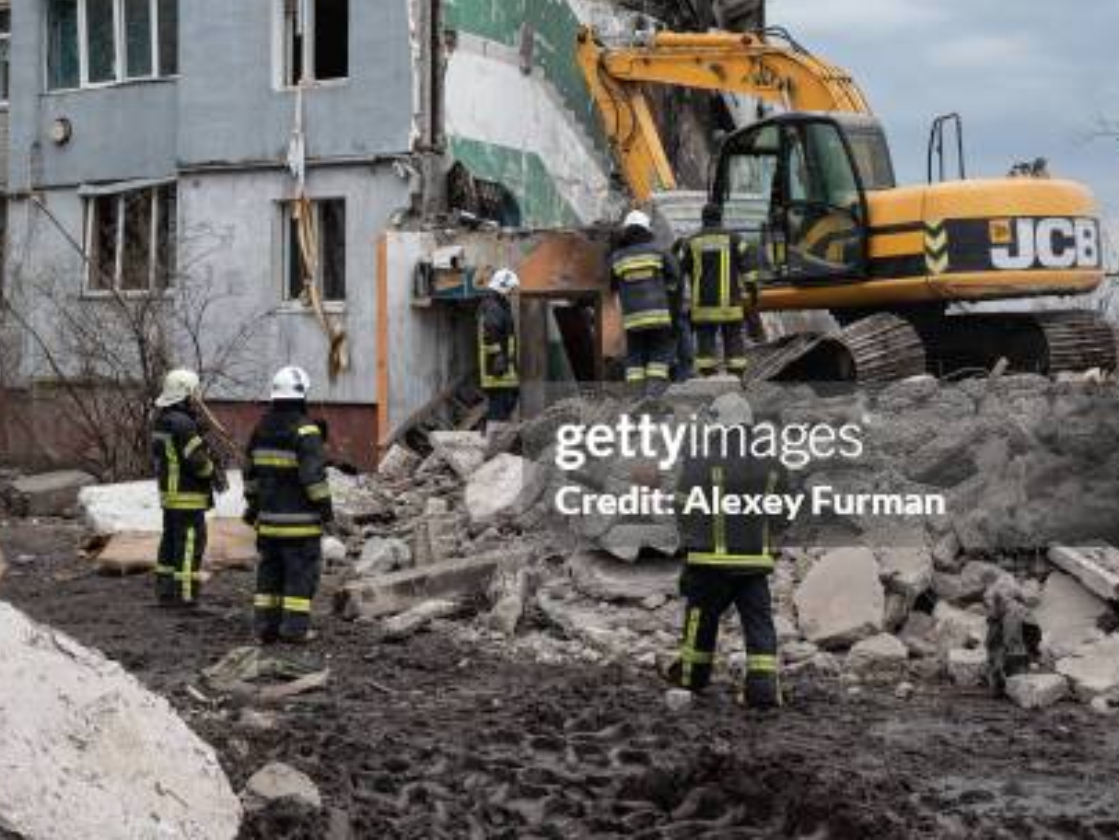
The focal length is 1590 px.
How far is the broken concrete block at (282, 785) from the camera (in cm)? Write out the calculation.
Edge pixels: (242, 789), (322, 796)
Real size ≈ 32.9 cm
Size in the image = sqrt((322 - 242)^2 + (796 - 789)^2) = 80 px
Depth = focal length * real size / size in the image = 1590 * 32.9 / 80 = 653.9 cm
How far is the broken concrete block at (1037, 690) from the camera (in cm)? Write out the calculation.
Edge pixels: (1005, 694), (1069, 685)
Real size ≈ 35.6 cm
Size in the image = sqrt((1069 - 1005)^2 + (694 - 685)^2) = 65 px
Depth = focal length * real size / size in the image = 1590 * 35.6 / 65 = 870.8 cm
